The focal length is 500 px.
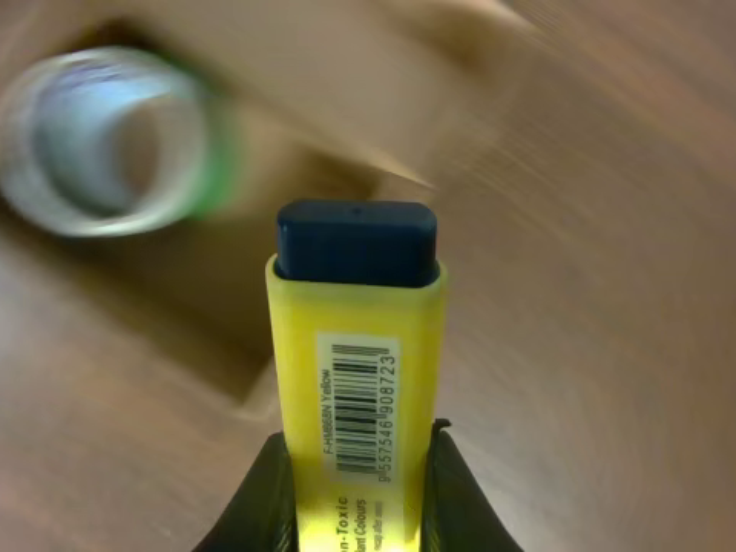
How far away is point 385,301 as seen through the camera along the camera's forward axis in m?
0.070

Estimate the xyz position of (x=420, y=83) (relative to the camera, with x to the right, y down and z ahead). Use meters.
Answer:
(0.035, -0.126, 0.325)

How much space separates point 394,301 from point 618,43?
1.131 ft

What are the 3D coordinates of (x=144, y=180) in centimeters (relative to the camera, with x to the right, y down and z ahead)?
(-14.4, -6.2, 31.7)

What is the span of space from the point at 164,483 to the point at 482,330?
0.771ft

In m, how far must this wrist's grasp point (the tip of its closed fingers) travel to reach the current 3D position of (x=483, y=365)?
0.253

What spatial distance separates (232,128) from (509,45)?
0.622 ft

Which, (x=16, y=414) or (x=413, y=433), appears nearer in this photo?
(x=413, y=433)

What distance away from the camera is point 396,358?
73 mm

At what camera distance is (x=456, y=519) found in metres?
0.065

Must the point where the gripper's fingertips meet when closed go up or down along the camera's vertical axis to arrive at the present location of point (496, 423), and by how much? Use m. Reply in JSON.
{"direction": "down", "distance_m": 0.065}

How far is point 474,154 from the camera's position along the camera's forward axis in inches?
12.92

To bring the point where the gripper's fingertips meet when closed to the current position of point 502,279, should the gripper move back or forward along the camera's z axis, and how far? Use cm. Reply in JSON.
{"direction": "forward", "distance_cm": 23.8}

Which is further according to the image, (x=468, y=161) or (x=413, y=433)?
(x=468, y=161)

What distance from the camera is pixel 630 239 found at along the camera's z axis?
33.6 centimetres

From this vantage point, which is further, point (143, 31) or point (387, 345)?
point (143, 31)

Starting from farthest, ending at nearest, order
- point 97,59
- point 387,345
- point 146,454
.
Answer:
point 146,454, point 97,59, point 387,345

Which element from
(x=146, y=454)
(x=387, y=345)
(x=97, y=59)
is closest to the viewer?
(x=387, y=345)

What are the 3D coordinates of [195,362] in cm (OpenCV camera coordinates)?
(-11.3, 5.7, 32.6)

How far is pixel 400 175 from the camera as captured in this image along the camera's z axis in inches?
12.85

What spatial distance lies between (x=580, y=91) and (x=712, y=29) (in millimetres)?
99

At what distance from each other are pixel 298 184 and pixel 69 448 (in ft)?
0.757

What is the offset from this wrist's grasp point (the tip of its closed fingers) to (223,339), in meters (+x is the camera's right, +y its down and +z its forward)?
(-0.094, 0.007, 0.231)

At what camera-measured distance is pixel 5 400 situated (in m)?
0.321

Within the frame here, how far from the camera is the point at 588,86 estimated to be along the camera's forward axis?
0.330 metres

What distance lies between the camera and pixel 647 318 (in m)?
0.338
